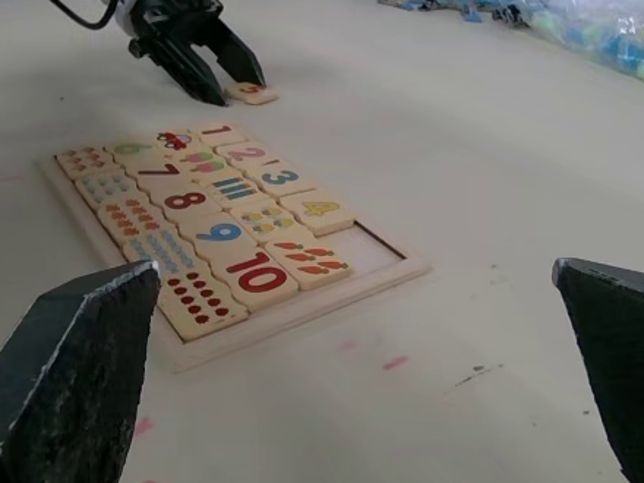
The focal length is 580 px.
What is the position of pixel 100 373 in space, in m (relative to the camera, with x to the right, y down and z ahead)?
(-0.029, 0.017, 0.073)

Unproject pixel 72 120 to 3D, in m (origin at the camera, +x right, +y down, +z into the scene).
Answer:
(-0.171, -0.082, 0.382)

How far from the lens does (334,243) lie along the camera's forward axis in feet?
0.914

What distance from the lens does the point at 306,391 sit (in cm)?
19.9

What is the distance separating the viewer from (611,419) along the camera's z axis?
0.088 m

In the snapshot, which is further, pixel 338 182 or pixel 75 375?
pixel 338 182

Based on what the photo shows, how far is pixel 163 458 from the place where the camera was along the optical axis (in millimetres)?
172

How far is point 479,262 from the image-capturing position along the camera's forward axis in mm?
276

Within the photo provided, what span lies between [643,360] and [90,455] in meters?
0.074

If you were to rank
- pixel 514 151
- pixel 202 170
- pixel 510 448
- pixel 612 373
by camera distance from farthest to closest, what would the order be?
pixel 514 151 → pixel 202 170 → pixel 510 448 → pixel 612 373

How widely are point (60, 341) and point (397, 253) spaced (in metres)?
0.223

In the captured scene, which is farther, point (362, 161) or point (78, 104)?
point (78, 104)

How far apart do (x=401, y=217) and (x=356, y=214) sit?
25 mm

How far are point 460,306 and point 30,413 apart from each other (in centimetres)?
21.0

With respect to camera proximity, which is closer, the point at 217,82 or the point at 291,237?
the point at 291,237

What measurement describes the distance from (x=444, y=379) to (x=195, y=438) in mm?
91

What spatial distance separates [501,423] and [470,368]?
0.085 feet

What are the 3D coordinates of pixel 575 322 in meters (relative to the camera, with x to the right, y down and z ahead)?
(0.042, 0.014, 0.096)

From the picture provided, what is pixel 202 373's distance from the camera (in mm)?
202

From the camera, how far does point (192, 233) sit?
27.0cm

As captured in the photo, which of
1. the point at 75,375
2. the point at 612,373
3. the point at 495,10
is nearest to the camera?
the point at 75,375

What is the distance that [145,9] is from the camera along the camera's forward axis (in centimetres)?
42.3

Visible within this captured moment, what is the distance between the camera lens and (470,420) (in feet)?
0.640
